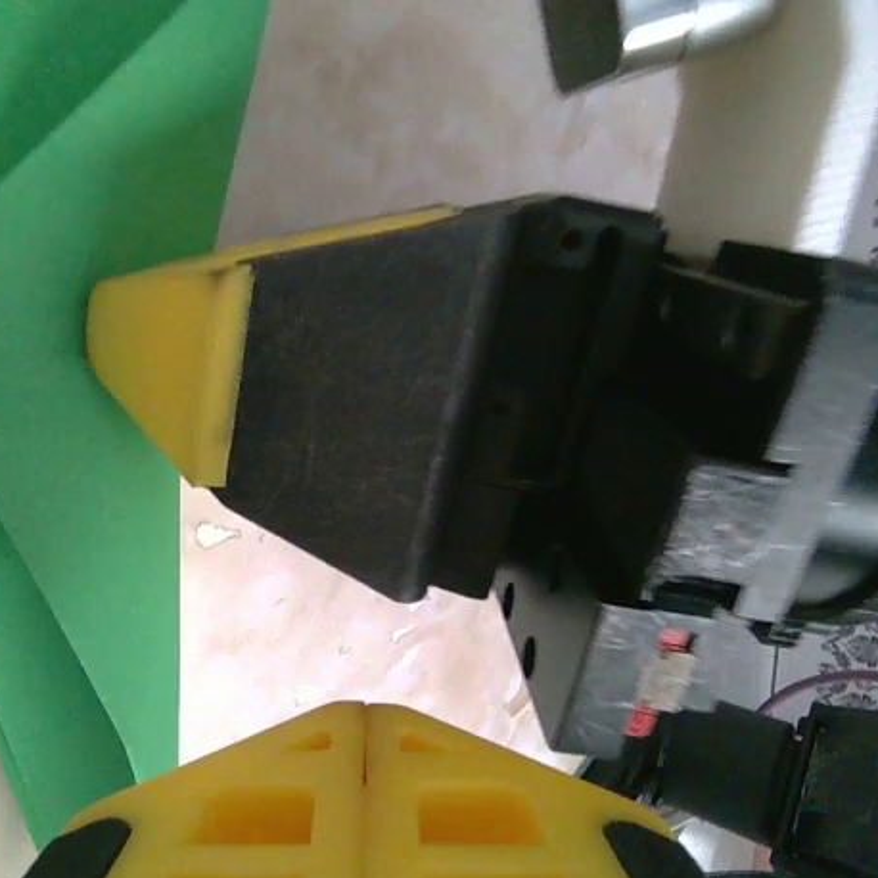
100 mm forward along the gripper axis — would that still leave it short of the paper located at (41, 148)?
no
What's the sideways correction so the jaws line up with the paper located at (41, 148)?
2.0 in left
